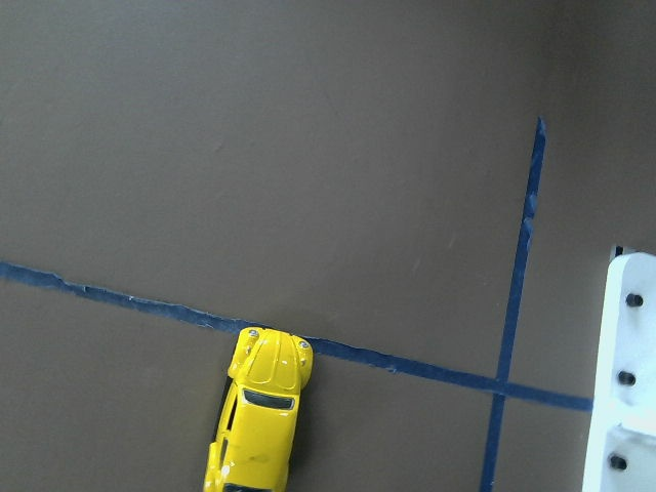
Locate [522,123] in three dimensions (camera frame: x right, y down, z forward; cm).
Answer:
(16.3, -10.6, 40.2)

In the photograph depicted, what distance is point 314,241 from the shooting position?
0.331 meters

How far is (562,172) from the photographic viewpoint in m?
0.407

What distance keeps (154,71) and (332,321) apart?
20.4 centimetres

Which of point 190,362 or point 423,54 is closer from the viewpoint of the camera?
point 190,362

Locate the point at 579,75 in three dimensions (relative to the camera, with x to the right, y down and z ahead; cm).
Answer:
(22.8, -15.7, 43.1)

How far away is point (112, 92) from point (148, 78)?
0.025 m

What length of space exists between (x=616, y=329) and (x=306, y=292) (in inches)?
10.04

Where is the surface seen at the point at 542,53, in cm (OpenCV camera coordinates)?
(19.0, -17.3, 42.1)

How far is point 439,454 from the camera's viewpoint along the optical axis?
1.100ft

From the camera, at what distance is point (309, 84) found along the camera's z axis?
0.346m

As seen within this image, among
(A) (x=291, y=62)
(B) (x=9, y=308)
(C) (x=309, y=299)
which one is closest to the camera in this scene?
(B) (x=9, y=308)

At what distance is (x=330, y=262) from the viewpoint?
0.332 metres

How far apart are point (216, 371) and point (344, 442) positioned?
0.321 ft

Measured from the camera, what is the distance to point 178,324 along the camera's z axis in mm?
295

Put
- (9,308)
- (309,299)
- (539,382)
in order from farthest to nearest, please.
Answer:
1. (539,382)
2. (309,299)
3. (9,308)

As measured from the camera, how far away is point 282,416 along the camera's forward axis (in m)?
0.260

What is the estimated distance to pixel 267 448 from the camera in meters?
0.255

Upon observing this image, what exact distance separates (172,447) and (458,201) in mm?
264

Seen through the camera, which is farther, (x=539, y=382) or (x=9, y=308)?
(x=539, y=382)

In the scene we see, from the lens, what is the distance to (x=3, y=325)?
26.6cm

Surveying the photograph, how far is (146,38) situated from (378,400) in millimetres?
289

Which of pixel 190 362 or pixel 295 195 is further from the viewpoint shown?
pixel 295 195
